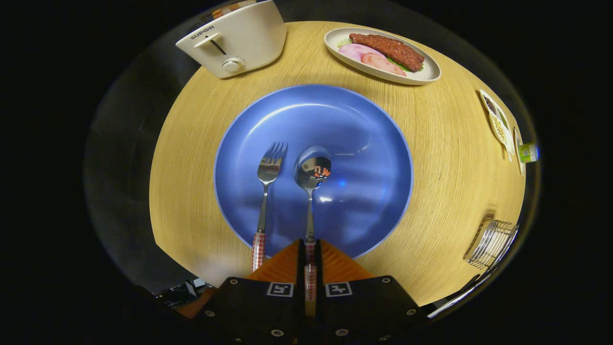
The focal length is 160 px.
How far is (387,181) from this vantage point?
5.97 inches

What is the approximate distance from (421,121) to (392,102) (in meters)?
0.05

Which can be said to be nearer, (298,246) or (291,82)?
(298,246)

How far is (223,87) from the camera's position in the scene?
19.7cm

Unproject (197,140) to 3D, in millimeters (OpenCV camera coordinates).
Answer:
(-182, -72, 199)

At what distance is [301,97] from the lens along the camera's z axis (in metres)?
0.16

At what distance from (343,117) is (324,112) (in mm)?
22

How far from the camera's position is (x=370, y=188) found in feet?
0.52

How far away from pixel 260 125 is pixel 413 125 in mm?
195

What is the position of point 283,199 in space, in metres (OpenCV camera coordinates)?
(-0.030, 0.027, 0.172)

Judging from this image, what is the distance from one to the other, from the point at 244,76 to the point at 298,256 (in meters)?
0.30

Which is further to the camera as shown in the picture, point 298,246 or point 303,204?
point 303,204

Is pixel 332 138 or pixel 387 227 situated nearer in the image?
pixel 387 227

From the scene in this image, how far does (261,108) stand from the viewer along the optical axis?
160mm

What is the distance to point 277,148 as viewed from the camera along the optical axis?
0.17 metres

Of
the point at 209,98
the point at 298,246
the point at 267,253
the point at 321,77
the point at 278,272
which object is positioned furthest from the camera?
the point at 209,98

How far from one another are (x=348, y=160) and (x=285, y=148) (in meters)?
0.07

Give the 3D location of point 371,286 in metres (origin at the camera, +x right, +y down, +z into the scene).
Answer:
(0.032, 0.065, 0.058)

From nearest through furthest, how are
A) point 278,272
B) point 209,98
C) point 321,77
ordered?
point 278,272 < point 321,77 < point 209,98

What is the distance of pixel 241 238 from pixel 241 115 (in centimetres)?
15.9

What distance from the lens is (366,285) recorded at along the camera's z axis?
0.198 feet

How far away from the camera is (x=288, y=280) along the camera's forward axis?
7.6cm

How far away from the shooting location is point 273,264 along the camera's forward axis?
3.70 inches
